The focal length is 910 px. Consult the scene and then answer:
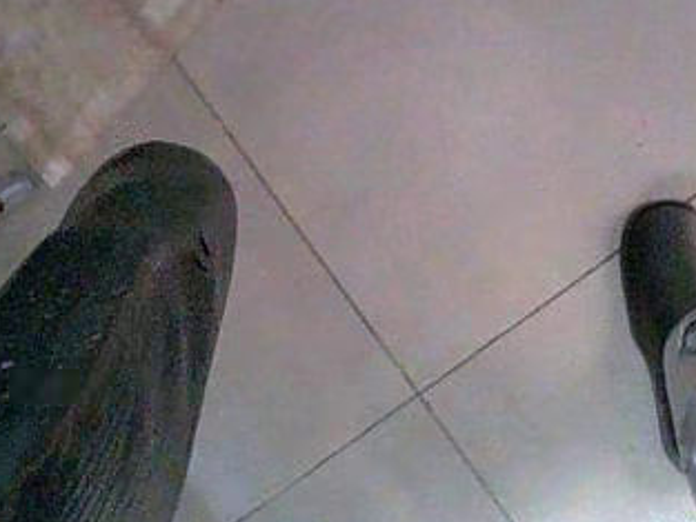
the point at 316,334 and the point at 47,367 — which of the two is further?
the point at 316,334

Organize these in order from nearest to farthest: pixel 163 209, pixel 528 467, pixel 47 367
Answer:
pixel 47 367 → pixel 163 209 → pixel 528 467

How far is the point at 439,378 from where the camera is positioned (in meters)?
0.671

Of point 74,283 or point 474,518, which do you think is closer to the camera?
point 74,283

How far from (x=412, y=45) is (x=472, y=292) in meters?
0.182

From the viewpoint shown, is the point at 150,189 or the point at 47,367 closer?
the point at 47,367

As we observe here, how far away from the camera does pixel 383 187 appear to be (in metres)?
0.660

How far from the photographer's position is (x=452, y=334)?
0.662 meters

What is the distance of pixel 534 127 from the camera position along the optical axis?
622 millimetres

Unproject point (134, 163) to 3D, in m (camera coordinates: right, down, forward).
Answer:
(-0.023, -0.011, 0.101)

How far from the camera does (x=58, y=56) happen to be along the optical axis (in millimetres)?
718

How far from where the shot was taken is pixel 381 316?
675mm

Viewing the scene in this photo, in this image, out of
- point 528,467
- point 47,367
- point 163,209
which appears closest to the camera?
point 47,367

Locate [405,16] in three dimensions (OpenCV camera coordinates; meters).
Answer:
(0.041, -0.175, 0.635)

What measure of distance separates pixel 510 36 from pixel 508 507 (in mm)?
340

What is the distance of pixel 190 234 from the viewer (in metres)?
0.085

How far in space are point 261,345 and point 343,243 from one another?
0.102m

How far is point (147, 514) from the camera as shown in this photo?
7.9cm

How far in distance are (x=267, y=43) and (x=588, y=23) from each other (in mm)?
234

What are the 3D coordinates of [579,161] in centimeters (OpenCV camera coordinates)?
(16.1, -6.9, 61.7)

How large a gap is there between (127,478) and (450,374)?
606 mm

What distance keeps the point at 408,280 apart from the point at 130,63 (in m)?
0.271

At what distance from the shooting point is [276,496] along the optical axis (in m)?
0.721
